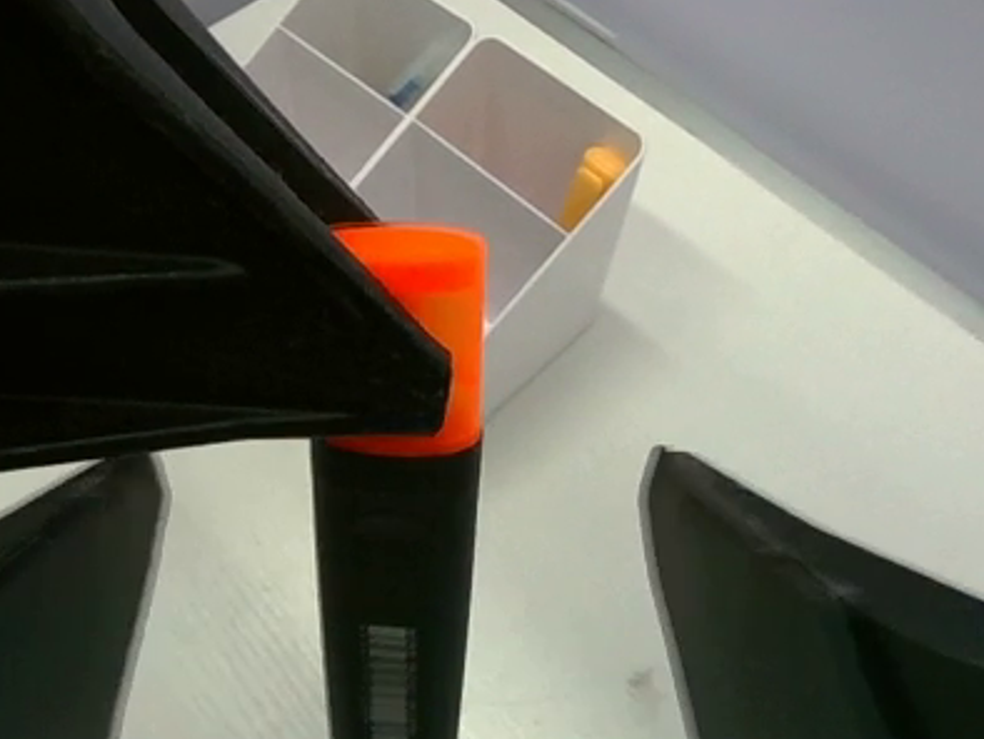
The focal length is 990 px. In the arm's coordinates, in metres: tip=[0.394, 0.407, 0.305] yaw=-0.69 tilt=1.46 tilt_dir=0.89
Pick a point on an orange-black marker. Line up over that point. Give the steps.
Orange-black marker: pixel (395, 498)
Where the gripper would land: (396, 471)
Error right in the picture ≈ 0.000 m
Error up in the picture ≈ -0.006 m
Picture right, in the arm's axes = (cos(yaw), sin(yaw)) = (cos(-0.69), sin(-0.69)) = (0.771, -0.637)
Picture up, in the arm's axes = (-sin(yaw), cos(yaw)) = (0.637, 0.771)
Move = error right × picture right + error up × picture up = 0.000 × (0.771, -0.637) + (-0.006) × (0.637, 0.771) = (-0.004, -0.005) m
Target = tip + move = (0.394, 0.407) + (-0.004, -0.005) = (0.390, 0.402) m
Distance to move = √((-0.004)² + (-0.005)²) = 0.006 m
Lined up already (within 0.02 m)? 0.006 < 0.02, so yes
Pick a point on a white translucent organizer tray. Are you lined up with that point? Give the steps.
White translucent organizer tray: pixel (445, 126)
Where the gripper would land: (396, 471)
Error right in the picture ≈ 0.013 m
Error up in the picture ≈ 0.274 m
Picture right, in the arm's axes = (cos(yaw), sin(yaw)) = (cos(-0.69), sin(-0.69)) = (0.771, -0.637)
Picture up, in the arm's axes = (-sin(yaw), cos(yaw)) = (0.637, 0.771)
Move = error right × picture right + error up × picture up = 0.013 × (0.771, -0.637) + 0.274 × (0.637, 0.771) = (0.185, 0.203) m
Target = tip + move = (0.394, 0.407) + (0.185, 0.203) = (0.579, 0.610) m
Distance to move = √(0.185² + 0.203²) = 0.275 m
Lined up (within 0.02 m)? 0.275 ≥ 0.02, so no
